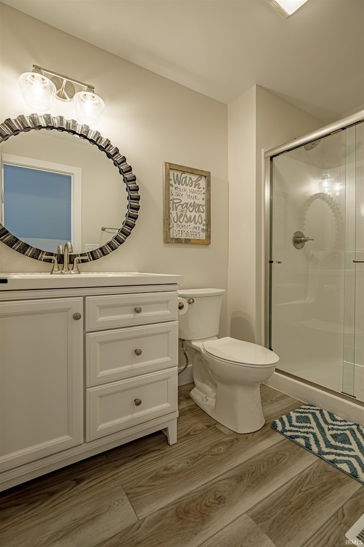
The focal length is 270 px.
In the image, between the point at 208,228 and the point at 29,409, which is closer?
the point at 29,409

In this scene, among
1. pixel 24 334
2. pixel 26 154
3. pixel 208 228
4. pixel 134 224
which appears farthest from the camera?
pixel 208 228

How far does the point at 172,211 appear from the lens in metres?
2.05

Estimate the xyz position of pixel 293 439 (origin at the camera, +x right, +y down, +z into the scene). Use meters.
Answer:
(0.59, 0.88, 1.44)

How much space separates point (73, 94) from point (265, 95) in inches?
59.2

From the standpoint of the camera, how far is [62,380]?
3.69 feet

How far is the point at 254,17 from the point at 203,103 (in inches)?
27.8

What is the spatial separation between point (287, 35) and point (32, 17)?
4.95 ft

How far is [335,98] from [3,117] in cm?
254

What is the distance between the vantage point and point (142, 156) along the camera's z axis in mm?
1908

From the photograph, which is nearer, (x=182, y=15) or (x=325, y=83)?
(x=182, y=15)

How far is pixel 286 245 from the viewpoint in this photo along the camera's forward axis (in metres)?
2.18

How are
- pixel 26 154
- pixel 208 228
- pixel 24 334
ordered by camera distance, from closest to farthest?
1. pixel 24 334
2. pixel 26 154
3. pixel 208 228

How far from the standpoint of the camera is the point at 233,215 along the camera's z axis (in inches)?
92.3

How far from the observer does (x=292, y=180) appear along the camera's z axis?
2191mm

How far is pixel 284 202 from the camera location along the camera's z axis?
220cm

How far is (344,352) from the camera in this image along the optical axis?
1.88 meters

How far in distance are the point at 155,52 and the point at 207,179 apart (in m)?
0.90

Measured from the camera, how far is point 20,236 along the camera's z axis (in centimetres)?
147

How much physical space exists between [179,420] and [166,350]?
22.0 inches

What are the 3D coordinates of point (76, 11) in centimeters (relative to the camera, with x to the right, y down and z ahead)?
(-59, -146, 152)

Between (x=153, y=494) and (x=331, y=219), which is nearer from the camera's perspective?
(x=153, y=494)

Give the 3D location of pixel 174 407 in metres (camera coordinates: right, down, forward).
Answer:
(-0.04, 0.70, 1.42)
